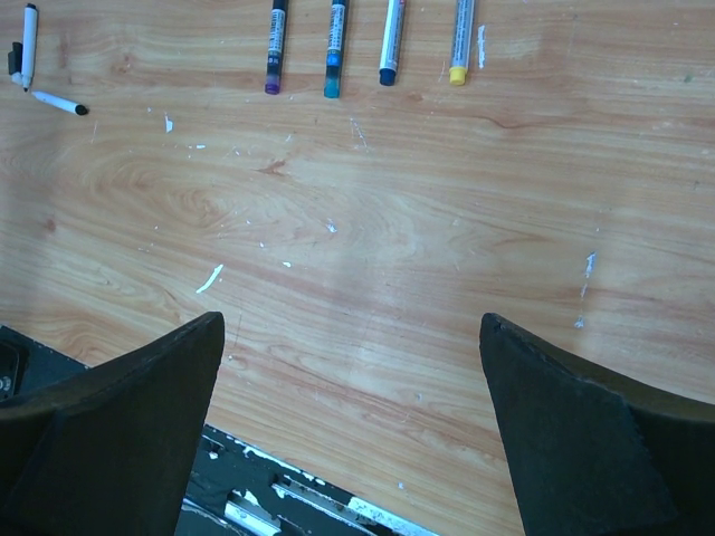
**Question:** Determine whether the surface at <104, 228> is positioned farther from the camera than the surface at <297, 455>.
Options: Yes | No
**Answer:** Yes

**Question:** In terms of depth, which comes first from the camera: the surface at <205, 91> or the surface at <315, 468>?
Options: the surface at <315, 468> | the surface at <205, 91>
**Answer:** the surface at <315, 468>

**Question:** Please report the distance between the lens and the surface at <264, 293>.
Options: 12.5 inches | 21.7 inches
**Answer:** 12.5 inches

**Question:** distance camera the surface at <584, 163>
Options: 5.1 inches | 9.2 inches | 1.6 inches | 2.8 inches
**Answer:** 9.2 inches

